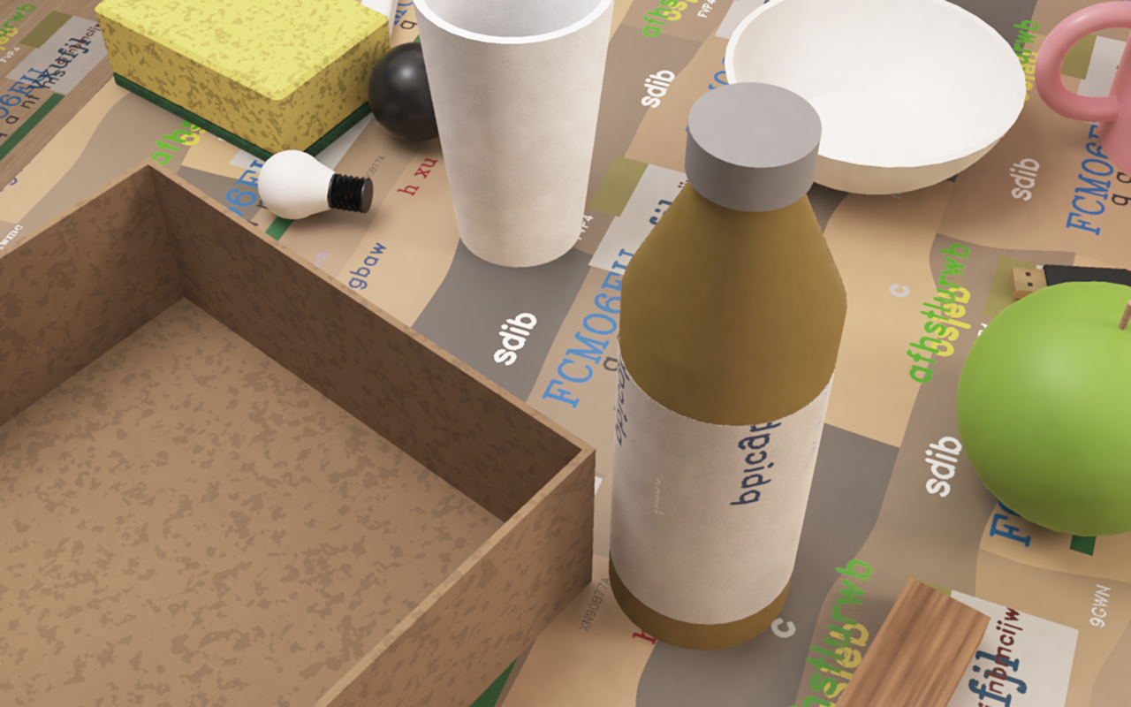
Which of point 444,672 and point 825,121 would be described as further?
point 825,121

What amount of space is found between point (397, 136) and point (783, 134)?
0.951ft

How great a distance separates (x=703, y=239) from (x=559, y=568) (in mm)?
134

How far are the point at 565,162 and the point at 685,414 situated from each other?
0.573 ft

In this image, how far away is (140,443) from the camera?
1.620 ft

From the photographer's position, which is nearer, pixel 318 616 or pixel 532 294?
pixel 318 616

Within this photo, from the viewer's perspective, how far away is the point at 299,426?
49.9 centimetres

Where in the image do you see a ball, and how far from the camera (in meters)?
(403, 94), 0.574 meters

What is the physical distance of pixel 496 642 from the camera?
16.70 inches

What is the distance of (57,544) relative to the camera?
0.466m

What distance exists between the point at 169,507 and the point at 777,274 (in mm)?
232

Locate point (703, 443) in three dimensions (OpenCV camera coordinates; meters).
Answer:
(0.035, 0.023, 0.372)

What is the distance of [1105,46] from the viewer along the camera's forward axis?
648 millimetres

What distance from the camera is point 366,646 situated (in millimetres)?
442

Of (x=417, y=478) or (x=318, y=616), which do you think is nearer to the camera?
(x=318, y=616)

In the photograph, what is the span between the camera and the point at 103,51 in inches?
67.48

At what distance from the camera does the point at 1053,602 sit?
457 mm

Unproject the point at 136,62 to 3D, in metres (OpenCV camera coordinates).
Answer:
(-0.176, -0.119, 0.605)

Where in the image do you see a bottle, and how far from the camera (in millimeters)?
(724, 376), 352 millimeters
